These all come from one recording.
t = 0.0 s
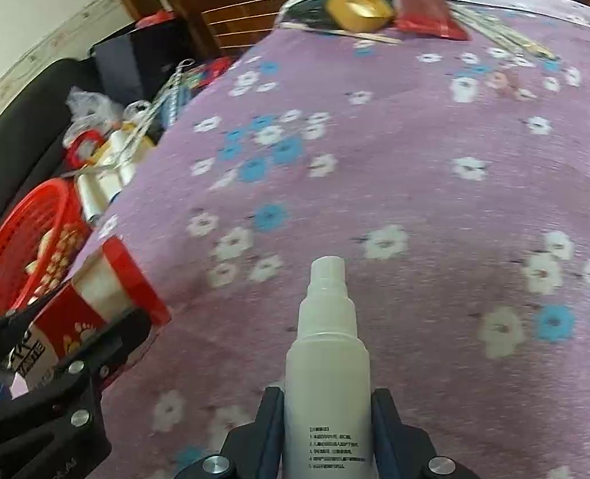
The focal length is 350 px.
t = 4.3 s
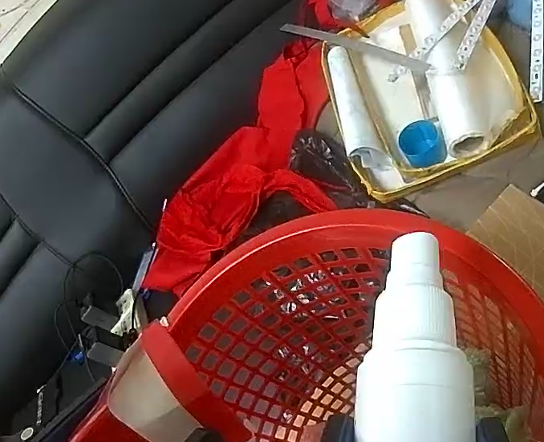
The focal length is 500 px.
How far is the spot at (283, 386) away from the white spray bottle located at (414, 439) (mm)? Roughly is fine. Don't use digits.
One hundred eighty-five millimetres.

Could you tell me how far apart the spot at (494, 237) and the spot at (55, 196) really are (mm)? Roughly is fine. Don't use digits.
Eight hundred twenty-five millimetres.

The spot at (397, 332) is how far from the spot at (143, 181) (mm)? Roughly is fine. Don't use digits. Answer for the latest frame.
Eight hundred seventy-three millimetres.

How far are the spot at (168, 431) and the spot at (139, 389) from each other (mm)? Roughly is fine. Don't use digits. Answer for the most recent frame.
Nineteen millimetres.

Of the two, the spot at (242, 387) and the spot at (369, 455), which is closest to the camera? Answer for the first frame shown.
The spot at (369, 455).

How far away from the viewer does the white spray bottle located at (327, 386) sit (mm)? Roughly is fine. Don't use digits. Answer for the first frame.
One hundred two millimetres.

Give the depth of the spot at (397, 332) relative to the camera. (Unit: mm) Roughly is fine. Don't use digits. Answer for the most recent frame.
One hundred sixteen millimetres.

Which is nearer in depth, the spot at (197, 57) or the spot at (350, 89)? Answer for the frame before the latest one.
The spot at (350, 89).

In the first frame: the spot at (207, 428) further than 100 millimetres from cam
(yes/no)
Yes.

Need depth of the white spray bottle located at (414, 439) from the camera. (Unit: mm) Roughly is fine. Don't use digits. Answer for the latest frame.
Ninety-five millimetres.

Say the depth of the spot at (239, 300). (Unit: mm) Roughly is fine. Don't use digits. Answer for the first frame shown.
Two hundred eight millimetres.

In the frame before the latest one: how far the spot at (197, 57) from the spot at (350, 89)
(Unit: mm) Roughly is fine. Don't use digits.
One thousand ninety-eight millimetres.

